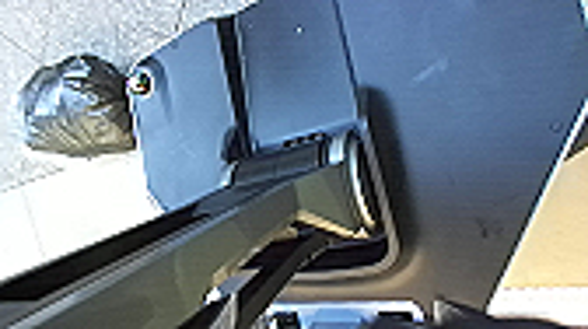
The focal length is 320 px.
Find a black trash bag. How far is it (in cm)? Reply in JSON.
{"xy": [75, 99], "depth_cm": 70.2}
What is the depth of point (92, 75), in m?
0.717
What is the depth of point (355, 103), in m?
0.421
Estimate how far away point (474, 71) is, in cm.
35.0
